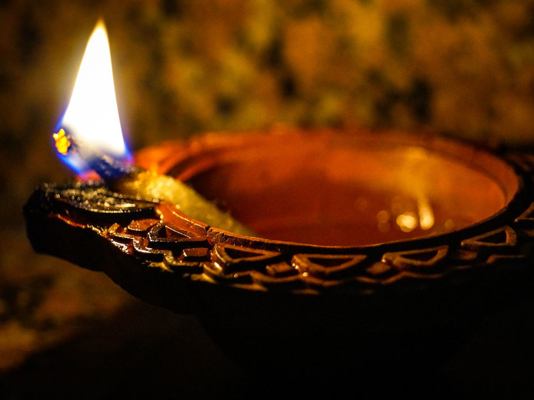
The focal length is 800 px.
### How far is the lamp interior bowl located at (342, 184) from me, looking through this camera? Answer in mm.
139 millimeters

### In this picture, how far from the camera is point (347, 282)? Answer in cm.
9 centimeters

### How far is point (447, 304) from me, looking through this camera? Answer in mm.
92 millimeters

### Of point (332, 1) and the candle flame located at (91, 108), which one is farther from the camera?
Point (332, 1)

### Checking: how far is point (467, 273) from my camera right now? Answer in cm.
9 centimeters

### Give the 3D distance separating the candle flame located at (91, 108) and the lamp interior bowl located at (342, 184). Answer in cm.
4 centimeters

